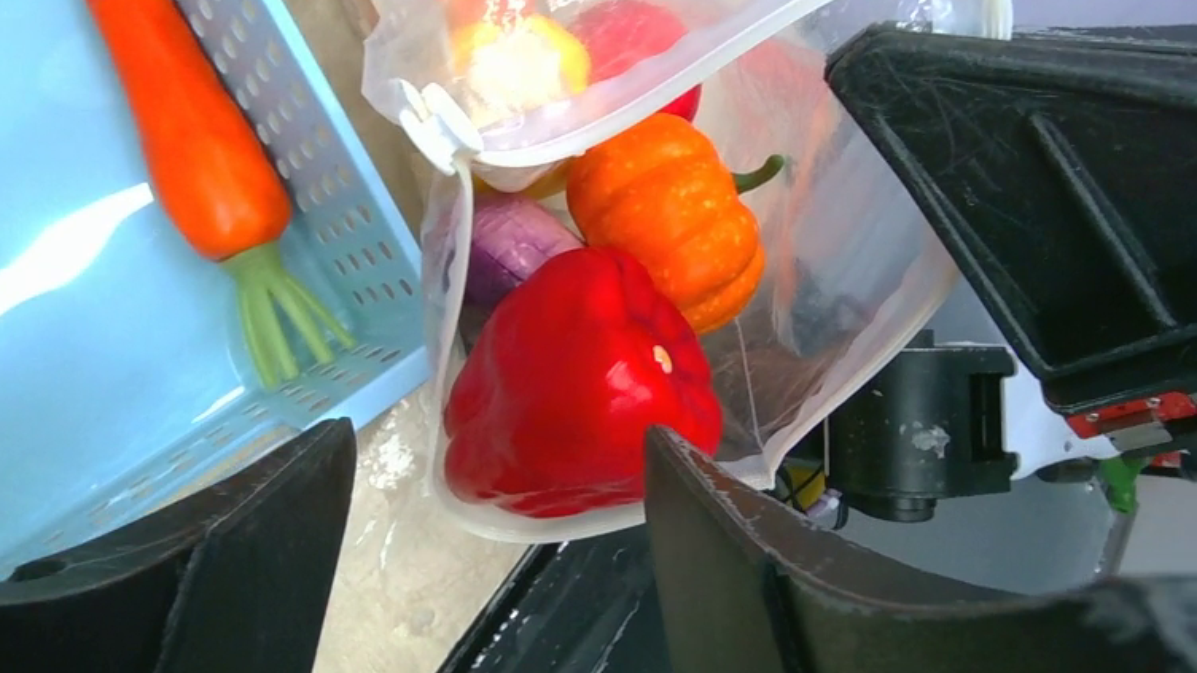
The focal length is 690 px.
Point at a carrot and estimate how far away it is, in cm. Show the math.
Pixel: (182, 121)
Edges: (150, 178), (248, 123)
Size in pixels = sqrt((248 - 150)^2 + (178 - 123)^2) = 112 px
True size: about 4.0 cm
Distance from the camera = focal length * true size / size in pixels = 690 * 4.0 / 112 = 24.6 cm
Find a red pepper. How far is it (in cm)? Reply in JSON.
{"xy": [580, 393], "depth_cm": 18.1}
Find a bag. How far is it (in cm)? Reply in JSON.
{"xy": [850, 256], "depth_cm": 19.1}
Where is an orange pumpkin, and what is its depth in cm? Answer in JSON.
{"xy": [667, 221], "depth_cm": 22.6}
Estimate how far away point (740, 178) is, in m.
0.24
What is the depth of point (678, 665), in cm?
11.1
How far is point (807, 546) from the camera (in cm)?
8.2
